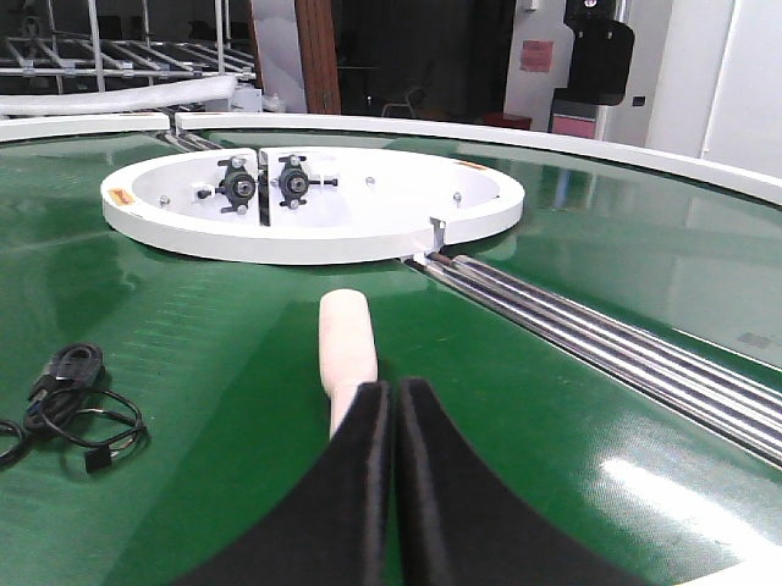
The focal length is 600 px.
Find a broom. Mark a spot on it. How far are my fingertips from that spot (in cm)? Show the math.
Where the fingertips would meet: pixel (392, 425), depth ≈ 12.0 cm
Broom: pixel (346, 342), depth ≈ 41.3 cm
Ahead = object depth - fingertip depth = 41.3 - 12.0 = 29.3 cm
Right of the fingertips ≈ -3.1 cm
Down from the fingertips ≈ 1.7 cm
Total distance = √(ahead² + right² + down²) = √(29.3² + (-3.1)² + 1.7²) = 29.5 cm
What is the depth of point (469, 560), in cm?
6.1
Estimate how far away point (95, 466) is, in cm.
36.9
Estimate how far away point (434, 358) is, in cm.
51.8
